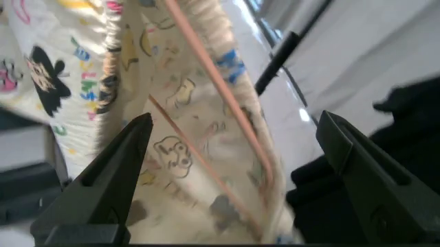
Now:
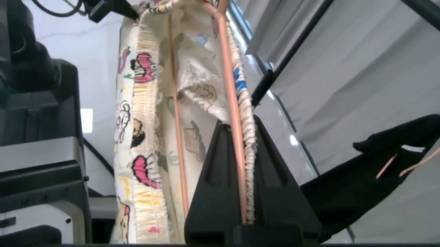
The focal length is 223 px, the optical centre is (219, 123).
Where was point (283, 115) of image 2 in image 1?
[292, 88]
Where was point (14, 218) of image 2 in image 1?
out of view
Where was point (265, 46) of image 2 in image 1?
[274, 10]
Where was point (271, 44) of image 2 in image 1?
[279, 9]
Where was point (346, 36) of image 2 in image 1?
out of view
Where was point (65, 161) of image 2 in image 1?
[33, 164]
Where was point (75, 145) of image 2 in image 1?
[46, 139]
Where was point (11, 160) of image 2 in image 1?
out of view
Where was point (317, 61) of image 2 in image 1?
[334, 25]
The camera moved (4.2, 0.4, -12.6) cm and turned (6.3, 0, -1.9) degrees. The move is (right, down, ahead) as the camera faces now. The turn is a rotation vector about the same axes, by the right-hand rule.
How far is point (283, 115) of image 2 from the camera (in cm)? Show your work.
Match in image 1: (292, 88)
Lens distortion: small
Without the rotation = (292, 88) rotated by (-6.3, 0, 1.9) degrees = (292, 115)
Disparity in x = 292 − 283 = 9 px, too small to triangulate
Depth by eye ≈ 183.0 cm
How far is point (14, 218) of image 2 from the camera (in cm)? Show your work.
Match in image 1: out of view, so can't triangulate
Depth by eye ≈ 33.8 cm
